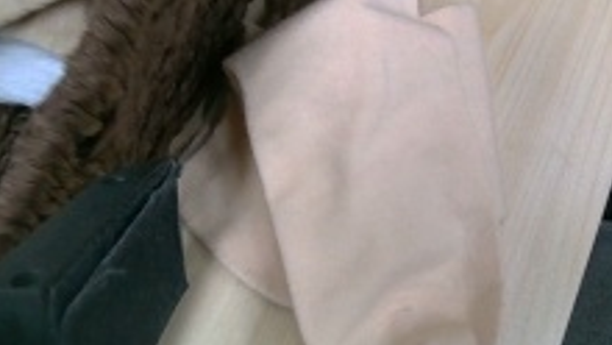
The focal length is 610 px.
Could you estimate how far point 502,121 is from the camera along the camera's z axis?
0.754 ft

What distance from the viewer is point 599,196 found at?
231 mm

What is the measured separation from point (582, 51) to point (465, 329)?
0.12 m

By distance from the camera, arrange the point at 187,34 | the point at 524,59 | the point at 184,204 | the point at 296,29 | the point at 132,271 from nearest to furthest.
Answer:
the point at 132,271, the point at 187,34, the point at 296,29, the point at 184,204, the point at 524,59

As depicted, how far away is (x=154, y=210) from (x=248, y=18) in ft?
0.47

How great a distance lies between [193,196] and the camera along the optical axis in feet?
0.69

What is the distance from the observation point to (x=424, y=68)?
200mm

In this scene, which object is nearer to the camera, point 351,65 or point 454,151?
point 351,65

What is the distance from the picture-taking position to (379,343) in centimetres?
20.9

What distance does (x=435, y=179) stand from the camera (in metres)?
0.21

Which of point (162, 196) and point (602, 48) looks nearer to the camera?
point (162, 196)

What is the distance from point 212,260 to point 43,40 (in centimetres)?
8.7

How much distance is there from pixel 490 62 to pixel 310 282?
11.1cm

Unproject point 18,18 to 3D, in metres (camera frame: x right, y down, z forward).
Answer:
(-0.085, -0.046, 0.186)

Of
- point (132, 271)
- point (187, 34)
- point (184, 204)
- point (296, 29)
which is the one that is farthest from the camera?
point (184, 204)

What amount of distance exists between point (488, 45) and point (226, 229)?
0.404ft

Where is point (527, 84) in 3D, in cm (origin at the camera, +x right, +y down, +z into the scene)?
(8.9, -3.5, 23.3)

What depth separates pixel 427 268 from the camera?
21.4 cm

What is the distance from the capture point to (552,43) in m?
0.24

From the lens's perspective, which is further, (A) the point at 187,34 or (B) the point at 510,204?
(B) the point at 510,204

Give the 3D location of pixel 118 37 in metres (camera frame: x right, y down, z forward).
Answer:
(-0.031, -0.022, 0.102)

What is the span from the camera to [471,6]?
219 millimetres

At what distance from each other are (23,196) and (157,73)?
0.05 meters
